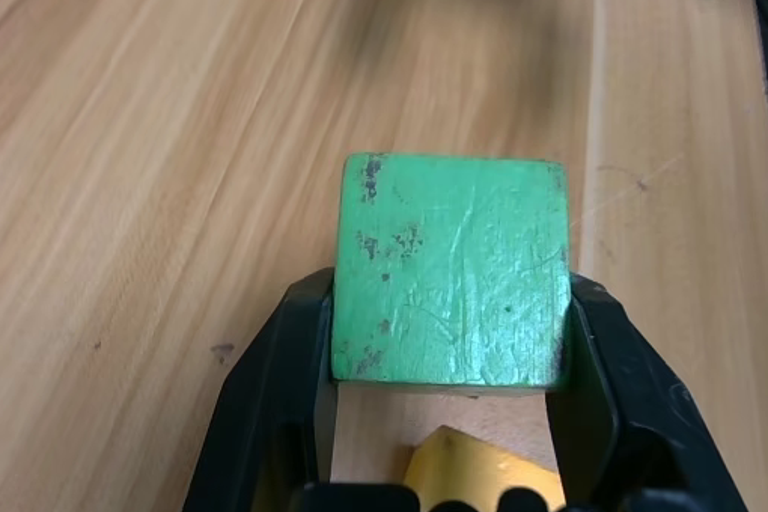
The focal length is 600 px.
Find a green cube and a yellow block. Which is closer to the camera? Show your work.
Green cube: pixel (452, 288), depth: about 9.5 cm
Yellow block: pixel (455, 467), depth: about 14.5 cm
Compare the depths: 9.5 < 14.5
Closer: green cube
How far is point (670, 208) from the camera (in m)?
0.25
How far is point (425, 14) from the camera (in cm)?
28.1
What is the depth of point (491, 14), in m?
0.29
